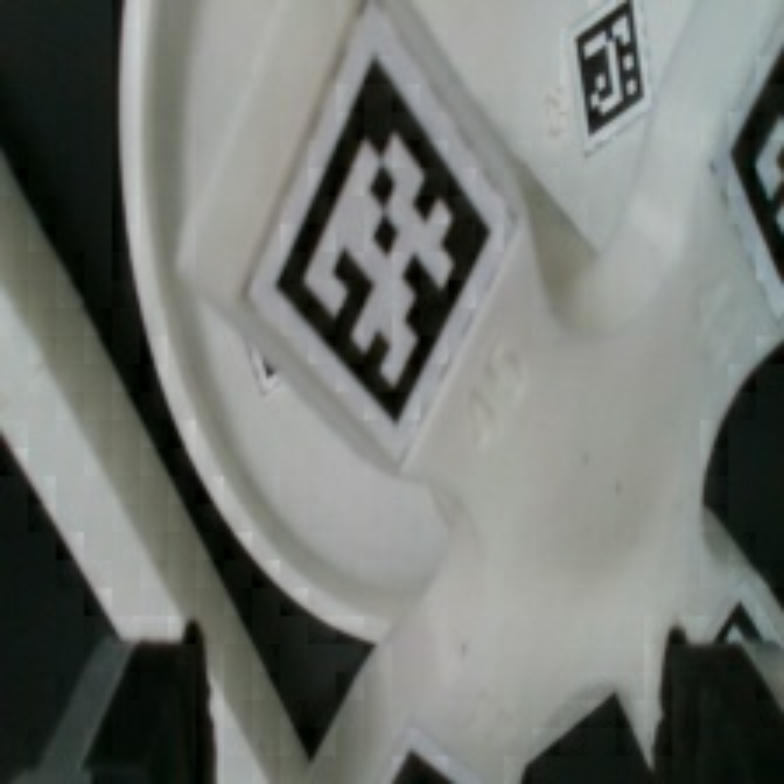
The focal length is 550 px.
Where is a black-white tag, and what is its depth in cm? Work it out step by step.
Location: (390, 239)
Edge pixels: (291, 192), (491, 276)
Size in the image = sqrt((491 - 291)^2 + (276 - 192)^2) = 217 px
Real size: about 2.2 cm
Distance from the camera = focal length * real size / size in the image = 550 * 2.2 / 217 = 5.6 cm
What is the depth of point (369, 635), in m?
0.192
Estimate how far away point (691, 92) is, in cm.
6.8
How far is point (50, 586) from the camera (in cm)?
20.4
